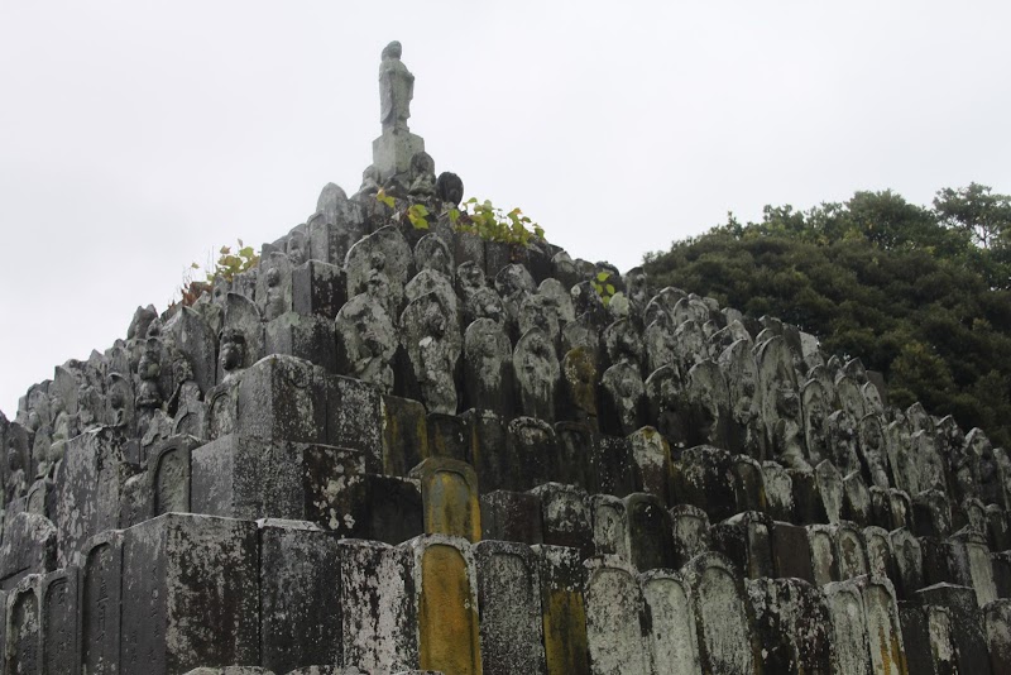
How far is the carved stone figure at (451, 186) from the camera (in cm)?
1174.2
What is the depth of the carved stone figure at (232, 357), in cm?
858.6
